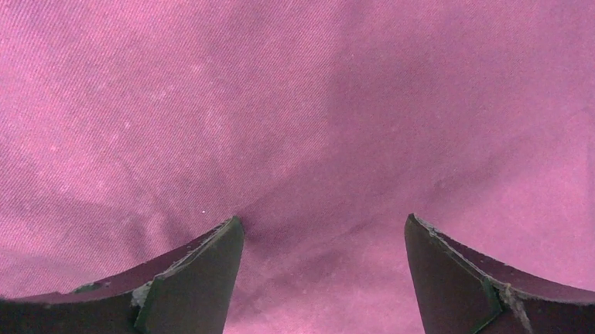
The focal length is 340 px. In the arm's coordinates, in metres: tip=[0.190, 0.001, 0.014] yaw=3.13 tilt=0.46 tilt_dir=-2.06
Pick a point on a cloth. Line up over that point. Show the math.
Cloth: at (316, 117)
Spot straight below the gripper: (318, 215)
Offset right in the image ≈ -0.001 m
Offset up in the image ≈ 0.046 m
Image right, in the arm's axes = (cos(yaw), sin(yaw)) = (cos(3.13), sin(3.13)) = (-1.000, 0.012)
Image up, in the arm's axes = (-sin(yaw), cos(yaw)) = (-0.012, -1.000)
Move = offset right × image right + offset up × image up = -0.001 × (-1.000, 0.012) + 0.046 × (-0.012, -1.000) = (0.000, -0.046) m
New position = tip + move = (0.190, 0.001) + (0.000, -0.046) = (0.190, -0.045) m
Distance to move = √(0.000² + (-0.046)²) = 0.046 m
Lined up before moving (within 0.02 m)? 0.046 ≥ 0.02, so no
